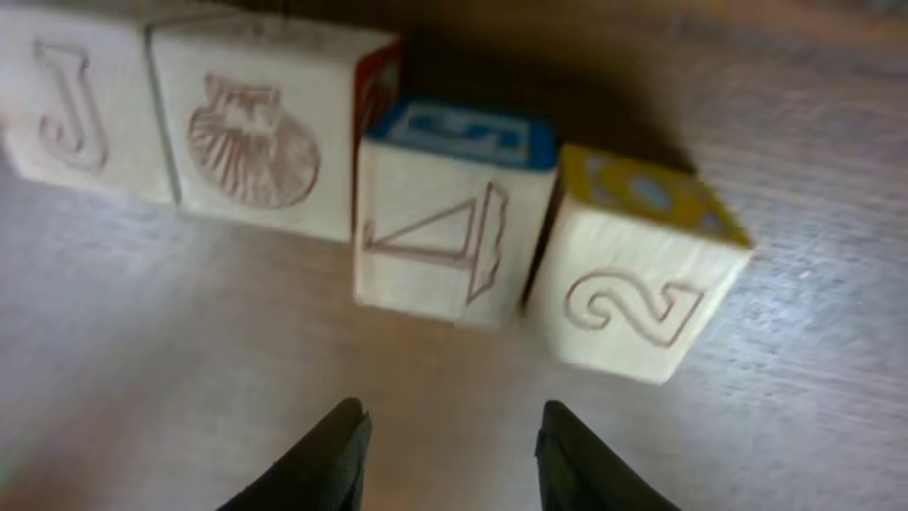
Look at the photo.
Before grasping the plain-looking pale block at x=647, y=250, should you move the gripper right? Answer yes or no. yes
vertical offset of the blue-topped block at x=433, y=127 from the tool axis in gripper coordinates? The gripper should go 58 mm up.
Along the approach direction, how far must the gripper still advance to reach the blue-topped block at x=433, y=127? 8 mm from the fingertips.
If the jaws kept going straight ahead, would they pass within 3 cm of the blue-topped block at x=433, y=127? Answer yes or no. no
